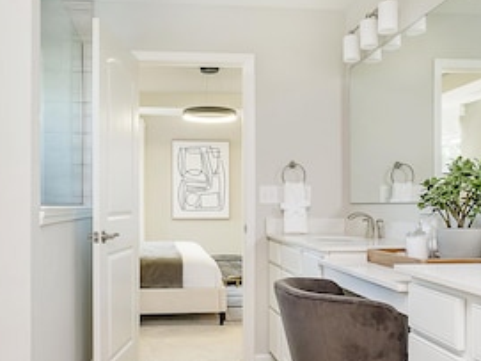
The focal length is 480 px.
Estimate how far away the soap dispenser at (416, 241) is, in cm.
194.2
